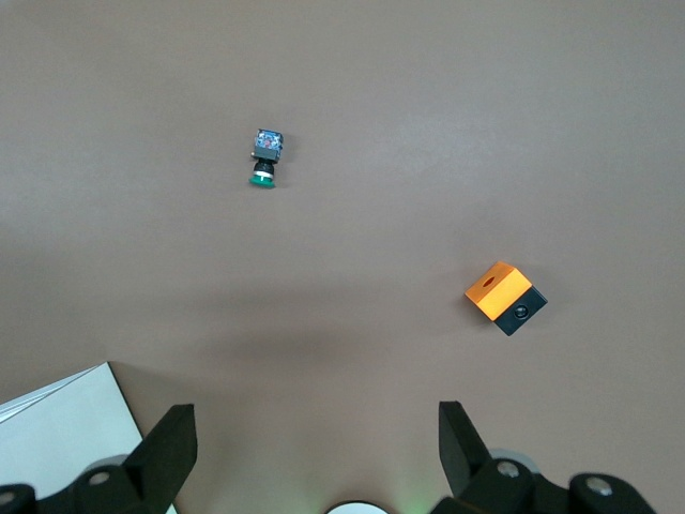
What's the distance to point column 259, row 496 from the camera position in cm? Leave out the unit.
69.9
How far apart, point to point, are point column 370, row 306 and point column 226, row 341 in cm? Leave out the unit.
23.8
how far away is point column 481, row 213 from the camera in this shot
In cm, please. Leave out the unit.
61.5
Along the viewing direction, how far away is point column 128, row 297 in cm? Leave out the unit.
66.4
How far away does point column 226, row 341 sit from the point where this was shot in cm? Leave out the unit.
66.4
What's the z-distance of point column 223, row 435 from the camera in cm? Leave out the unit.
68.7
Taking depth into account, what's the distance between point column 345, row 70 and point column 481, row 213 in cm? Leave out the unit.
28.9
